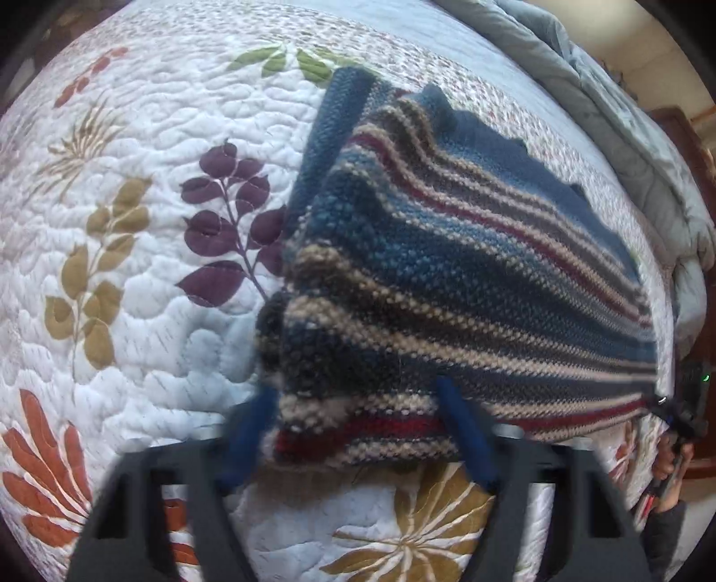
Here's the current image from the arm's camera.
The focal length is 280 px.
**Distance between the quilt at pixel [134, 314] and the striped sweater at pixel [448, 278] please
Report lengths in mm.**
136 millimetres.

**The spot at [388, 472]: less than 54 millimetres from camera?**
Nope.

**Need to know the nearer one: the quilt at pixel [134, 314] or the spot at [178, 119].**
The quilt at pixel [134, 314].

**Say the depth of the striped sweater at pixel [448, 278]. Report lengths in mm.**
107 millimetres.

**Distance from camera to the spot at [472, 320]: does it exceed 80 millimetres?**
Yep.

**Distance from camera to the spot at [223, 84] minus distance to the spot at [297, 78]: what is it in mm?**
-24 millimetres.

